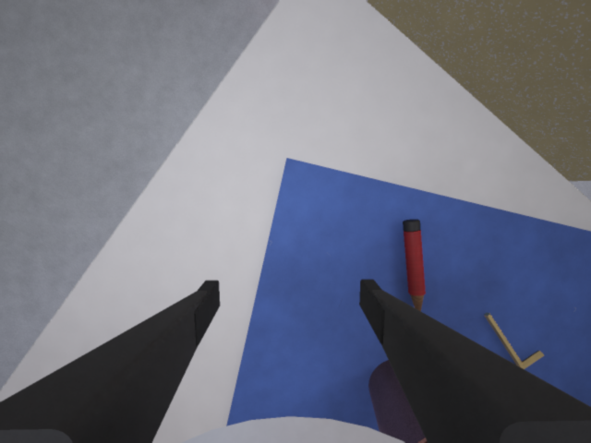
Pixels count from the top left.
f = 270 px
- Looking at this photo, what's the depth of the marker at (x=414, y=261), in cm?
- around 28.1 centimeters
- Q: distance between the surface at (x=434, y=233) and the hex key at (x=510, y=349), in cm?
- around 16.3 centimeters
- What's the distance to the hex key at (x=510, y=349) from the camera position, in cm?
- around 30.8 centimeters
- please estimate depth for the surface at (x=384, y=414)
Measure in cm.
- around 25.1 centimeters
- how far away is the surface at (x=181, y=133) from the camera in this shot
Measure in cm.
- around 90.0 centimeters
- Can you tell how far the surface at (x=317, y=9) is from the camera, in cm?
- around 26.7 centimeters
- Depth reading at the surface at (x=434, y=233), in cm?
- around 29.6 centimeters
